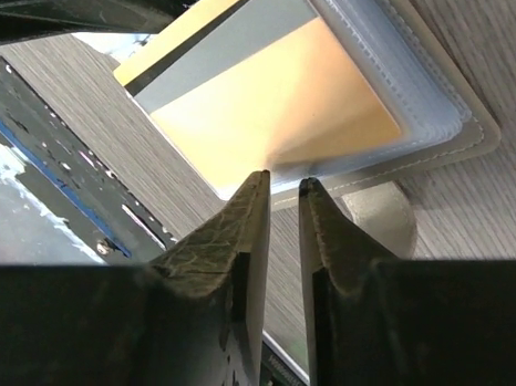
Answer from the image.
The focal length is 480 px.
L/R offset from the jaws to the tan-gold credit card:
Left by 9 millimetres
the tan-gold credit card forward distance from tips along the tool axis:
9 millimetres
